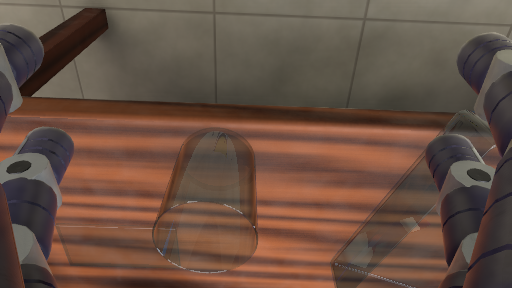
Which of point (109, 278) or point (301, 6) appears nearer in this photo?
point (109, 278)

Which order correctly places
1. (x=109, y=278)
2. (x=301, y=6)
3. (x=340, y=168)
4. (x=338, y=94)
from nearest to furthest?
(x=340, y=168) → (x=109, y=278) → (x=301, y=6) → (x=338, y=94)

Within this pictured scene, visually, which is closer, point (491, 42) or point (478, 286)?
point (478, 286)

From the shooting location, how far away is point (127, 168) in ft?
1.517

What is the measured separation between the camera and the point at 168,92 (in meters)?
1.228

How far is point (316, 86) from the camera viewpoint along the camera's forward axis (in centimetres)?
121.6

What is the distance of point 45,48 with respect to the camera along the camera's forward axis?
78.6 cm

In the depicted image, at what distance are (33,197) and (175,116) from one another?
10.72 inches

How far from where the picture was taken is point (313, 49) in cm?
114.6

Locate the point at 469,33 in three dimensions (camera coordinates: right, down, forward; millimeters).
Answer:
(653, -338, 1118)

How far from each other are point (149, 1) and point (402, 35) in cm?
76.7

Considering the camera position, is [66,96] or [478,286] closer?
[478,286]

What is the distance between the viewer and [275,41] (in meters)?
1.132

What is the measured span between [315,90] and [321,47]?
14.7 cm

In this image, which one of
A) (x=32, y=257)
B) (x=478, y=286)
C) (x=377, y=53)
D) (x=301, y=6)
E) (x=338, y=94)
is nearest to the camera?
(x=478, y=286)

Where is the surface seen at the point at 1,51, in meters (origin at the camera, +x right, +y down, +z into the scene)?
(-0.103, -0.037, 0.147)

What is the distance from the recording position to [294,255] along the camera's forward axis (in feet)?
1.821

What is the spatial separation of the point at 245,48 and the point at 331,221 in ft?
2.503

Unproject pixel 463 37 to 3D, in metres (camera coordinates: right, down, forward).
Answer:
(0.639, -0.328, 1.125)

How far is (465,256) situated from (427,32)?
1.143 m

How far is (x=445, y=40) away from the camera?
1130 mm

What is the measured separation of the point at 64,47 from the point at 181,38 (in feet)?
1.202

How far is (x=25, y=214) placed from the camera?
152 millimetres
